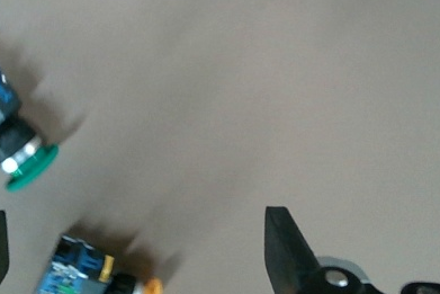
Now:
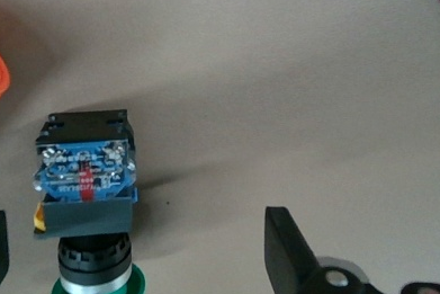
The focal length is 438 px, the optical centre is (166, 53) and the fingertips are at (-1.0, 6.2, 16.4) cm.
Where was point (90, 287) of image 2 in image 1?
[12, 160]
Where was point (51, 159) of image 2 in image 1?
out of view
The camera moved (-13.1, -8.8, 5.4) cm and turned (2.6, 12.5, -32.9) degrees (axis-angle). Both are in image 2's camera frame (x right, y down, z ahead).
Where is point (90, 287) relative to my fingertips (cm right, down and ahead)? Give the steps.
In image 1: (12, 160)
Lens distortion: small
Without the rotation = (12, 160) rotated by (-2.6, -12.5, 32.9) degrees = (-149, 51)
Disparity in x = -149 - 90 = -239 px
Pixels from centre = -149 - 166 = -315 px
Depth = (focal length * move right - pixels from centre * move ahead) / disparity = (438 * (-13.1) - (-315) * 5.4) / (-239) = (-5737.8 - (-1701)) / (-239) = -4036.8 / (-239) = 16.9 cm
Right of the camera = (x - centre x) * depth / focal length = (90 - 166) * 16.9 / 438 = -2.9 cm
Down from the camera = (y - centre y) * depth / focal length = (287 - 53) * 16.9 / 438 = 9.0 cm
Offset = (right, down, depth) - fingertips = (-2.9, 9.0, 16.9) - (-1.0, 6.2, 16.4) = (-1.9, 2.8, 0.5) cm
Between the fingers? no
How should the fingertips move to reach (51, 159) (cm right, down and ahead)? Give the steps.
In image 1: out of view, so can't triangulate
Estimated depth: about 15.5 cm
Right of the camera = (x - centre x) * depth / focal length = (51 - 166) * 15.5 / 438 = -4.1 cm
Down from the camera = (y - centre y) * depth / focal length = (159 - 53) * 15.5 / 438 = 3.8 cm
Offset = (right, down, depth) - fingertips = (-4.1, 3.8, 15.5) - (-1.0, 6.2, 16.4) = (-3.1, -2.4, -0.9) cm
Between the fingers? no
